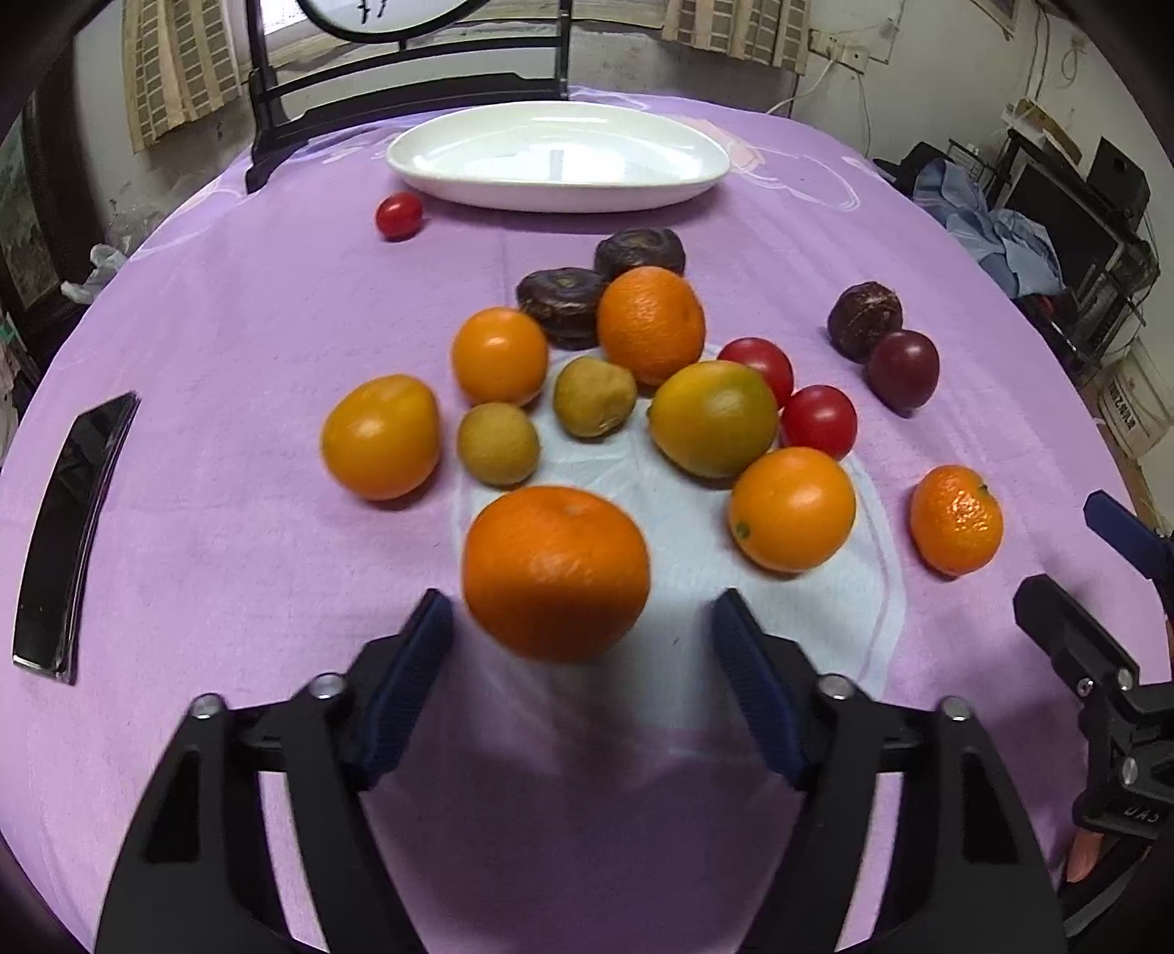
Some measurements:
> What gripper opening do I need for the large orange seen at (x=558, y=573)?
It measures about 4 cm.
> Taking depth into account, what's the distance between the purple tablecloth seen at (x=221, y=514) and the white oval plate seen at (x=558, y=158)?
Just about 34 cm.
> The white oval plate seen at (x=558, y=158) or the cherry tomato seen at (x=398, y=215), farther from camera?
The white oval plate is further.
